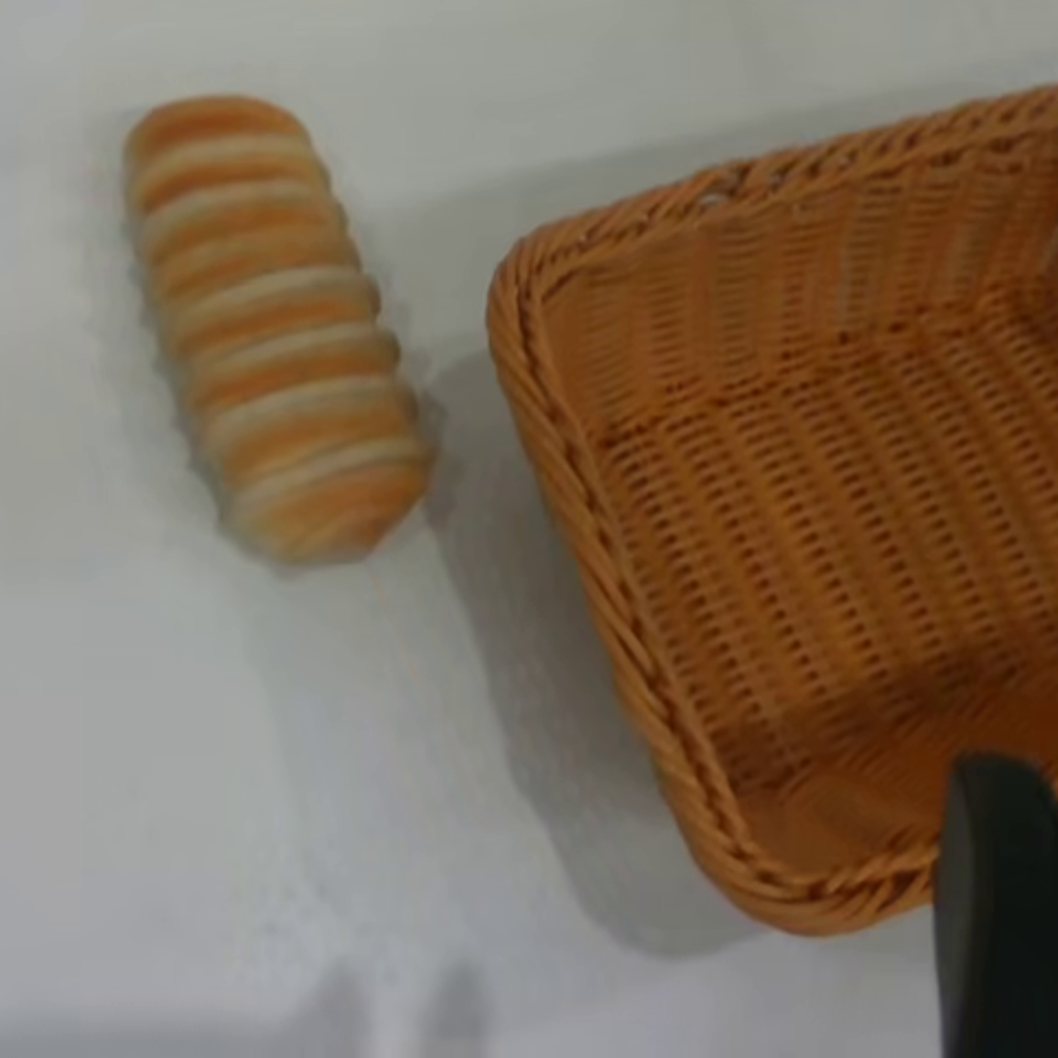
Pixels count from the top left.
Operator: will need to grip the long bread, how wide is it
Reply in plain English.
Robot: About 6.5cm.
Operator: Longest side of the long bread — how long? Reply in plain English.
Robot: It's about 14.4cm long.
